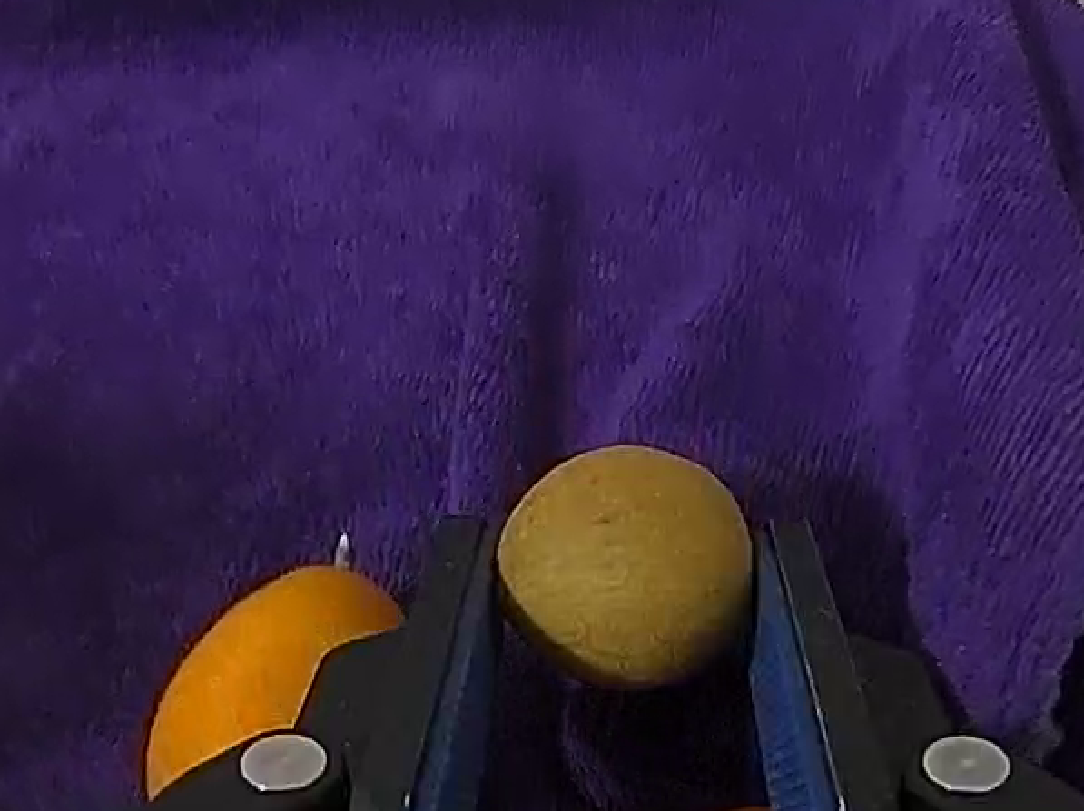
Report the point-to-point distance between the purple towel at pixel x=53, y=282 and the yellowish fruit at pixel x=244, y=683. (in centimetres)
11.3 centimetres

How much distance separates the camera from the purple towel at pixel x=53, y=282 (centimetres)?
18.8 centimetres

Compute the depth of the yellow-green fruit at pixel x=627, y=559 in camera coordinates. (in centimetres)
10.9 centimetres

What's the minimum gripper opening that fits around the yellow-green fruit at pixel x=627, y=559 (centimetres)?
2.6 centimetres

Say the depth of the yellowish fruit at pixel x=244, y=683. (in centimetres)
10.7 centimetres

